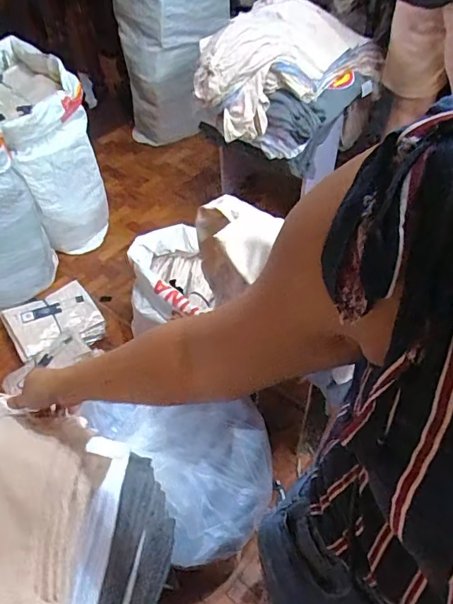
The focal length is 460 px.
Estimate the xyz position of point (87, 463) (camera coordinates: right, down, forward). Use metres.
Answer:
(-0.157, 0.184, 0.522)

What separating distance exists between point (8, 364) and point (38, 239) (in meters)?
0.417

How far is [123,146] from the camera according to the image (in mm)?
2166

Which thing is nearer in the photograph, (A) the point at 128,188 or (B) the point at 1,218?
(B) the point at 1,218

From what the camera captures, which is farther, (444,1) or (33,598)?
(444,1)

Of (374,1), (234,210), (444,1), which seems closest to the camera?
(234,210)

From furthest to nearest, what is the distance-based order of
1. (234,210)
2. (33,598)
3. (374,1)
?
(374,1)
(234,210)
(33,598)

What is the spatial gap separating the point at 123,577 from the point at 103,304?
1084mm

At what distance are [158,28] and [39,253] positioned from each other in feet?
3.222

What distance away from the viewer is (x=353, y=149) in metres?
1.922

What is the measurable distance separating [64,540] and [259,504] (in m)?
0.593

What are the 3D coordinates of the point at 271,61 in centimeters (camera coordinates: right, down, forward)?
(12.6, -65.9, 130.4)

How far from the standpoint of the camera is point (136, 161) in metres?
2.135

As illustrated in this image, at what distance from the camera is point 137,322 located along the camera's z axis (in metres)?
1.597

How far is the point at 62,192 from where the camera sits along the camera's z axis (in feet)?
5.281

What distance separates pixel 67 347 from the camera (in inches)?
53.50

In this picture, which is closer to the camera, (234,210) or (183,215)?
(234,210)

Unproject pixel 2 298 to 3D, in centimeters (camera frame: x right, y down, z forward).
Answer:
(-73.7, -0.9, 155.3)

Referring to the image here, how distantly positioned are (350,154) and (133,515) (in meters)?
1.692

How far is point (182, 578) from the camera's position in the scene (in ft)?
3.598

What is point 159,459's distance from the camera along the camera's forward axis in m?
1.012

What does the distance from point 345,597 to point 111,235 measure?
63.56 inches

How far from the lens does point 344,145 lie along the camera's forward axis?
187.6 cm
